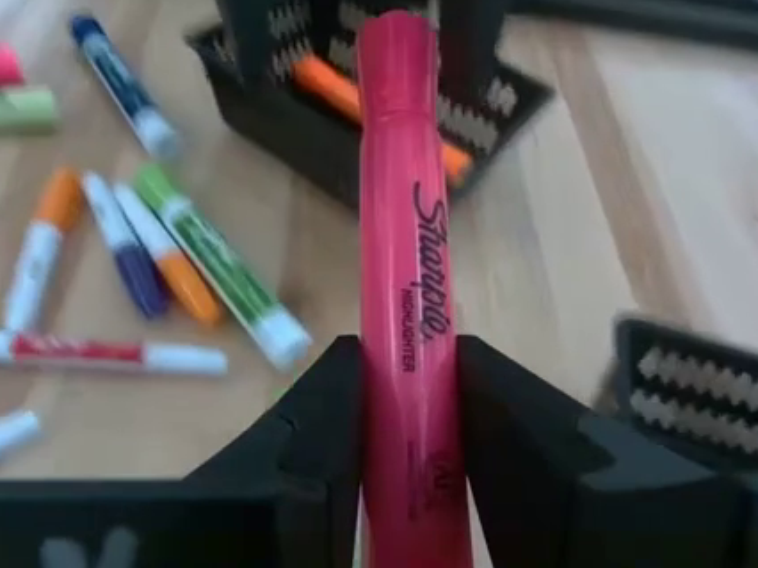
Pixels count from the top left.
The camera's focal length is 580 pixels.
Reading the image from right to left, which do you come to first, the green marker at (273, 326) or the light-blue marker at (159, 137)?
the green marker

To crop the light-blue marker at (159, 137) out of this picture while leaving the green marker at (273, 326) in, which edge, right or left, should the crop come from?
left

